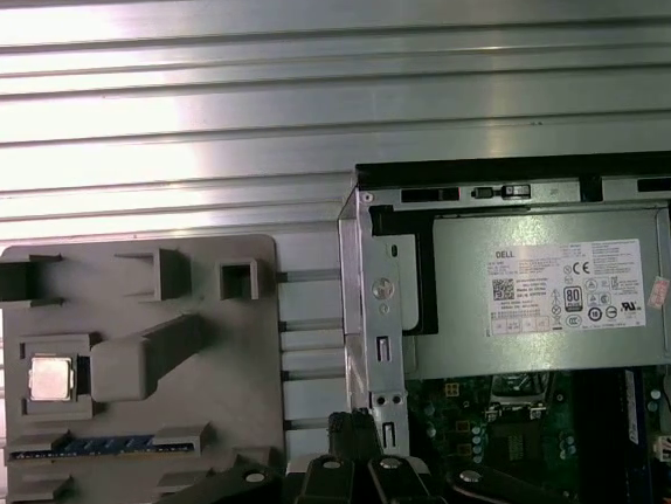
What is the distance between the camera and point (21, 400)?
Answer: 34.7 cm.
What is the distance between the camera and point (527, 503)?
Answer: 9.5 cm.
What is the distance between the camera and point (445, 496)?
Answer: 10.4 cm.
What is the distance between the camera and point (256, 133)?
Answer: 38.0 cm.
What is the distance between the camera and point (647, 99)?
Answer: 39.6 cm.
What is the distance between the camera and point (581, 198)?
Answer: 21.7 cm.
